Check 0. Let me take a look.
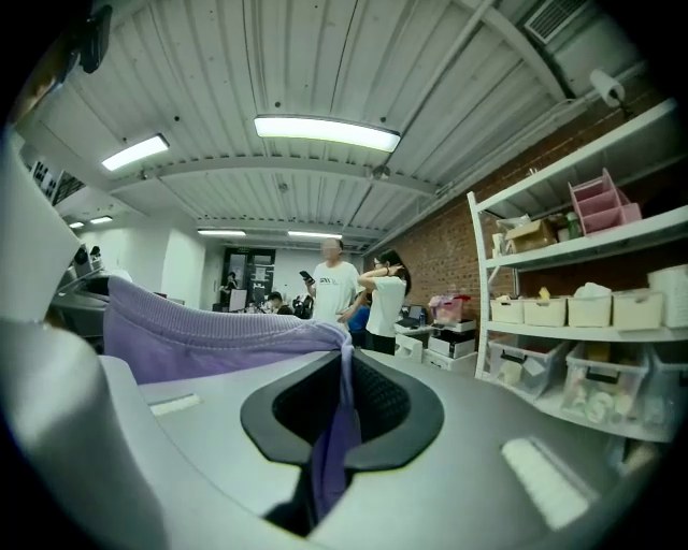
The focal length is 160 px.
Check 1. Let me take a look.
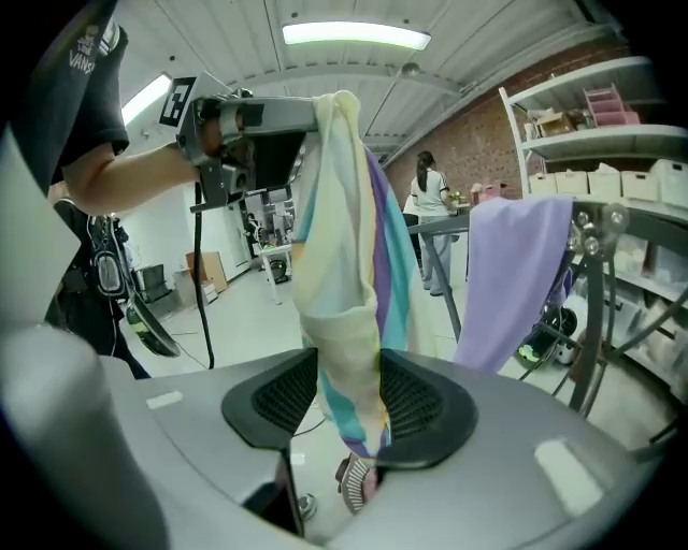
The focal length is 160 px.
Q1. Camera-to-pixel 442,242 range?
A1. 1.54 m

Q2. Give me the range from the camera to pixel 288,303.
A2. 2.10 m

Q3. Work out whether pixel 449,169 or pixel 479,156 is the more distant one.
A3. pixel 449,169

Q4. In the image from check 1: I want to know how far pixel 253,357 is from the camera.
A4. 1.15 m

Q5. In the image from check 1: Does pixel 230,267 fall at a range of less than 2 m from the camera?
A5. nope

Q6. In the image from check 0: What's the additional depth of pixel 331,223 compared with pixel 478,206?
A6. 2.89 m

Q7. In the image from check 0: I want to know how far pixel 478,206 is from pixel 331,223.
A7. 3.24 m

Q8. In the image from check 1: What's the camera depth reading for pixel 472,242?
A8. 0.21 m

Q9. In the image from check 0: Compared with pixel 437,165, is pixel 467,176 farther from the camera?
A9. nope

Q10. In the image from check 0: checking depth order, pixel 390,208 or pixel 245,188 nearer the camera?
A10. pixel 245,188

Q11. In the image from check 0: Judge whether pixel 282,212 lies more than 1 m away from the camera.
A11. yep

